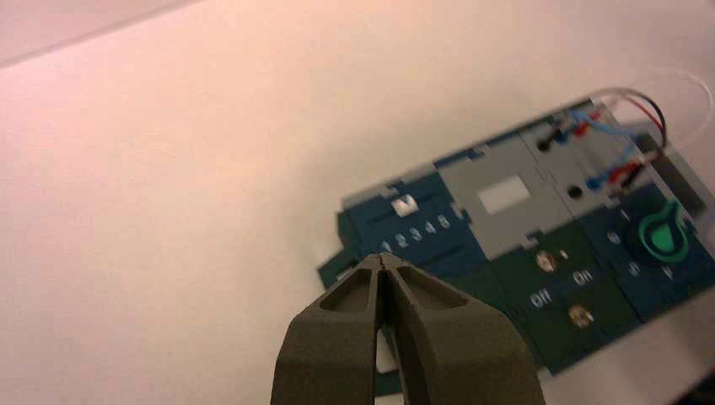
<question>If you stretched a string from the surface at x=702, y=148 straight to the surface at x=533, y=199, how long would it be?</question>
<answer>31.7 cm.</answer>
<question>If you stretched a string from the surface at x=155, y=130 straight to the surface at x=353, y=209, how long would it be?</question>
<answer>29.3 cm.</answer>
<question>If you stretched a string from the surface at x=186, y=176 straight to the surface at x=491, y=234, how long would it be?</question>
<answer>35.1 cm.</answer>
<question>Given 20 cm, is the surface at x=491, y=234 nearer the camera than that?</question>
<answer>No.</answer>
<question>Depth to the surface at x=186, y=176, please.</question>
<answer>44.0 cm.</answer>
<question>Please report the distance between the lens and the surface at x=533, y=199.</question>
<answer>35.4 cm.</answer>
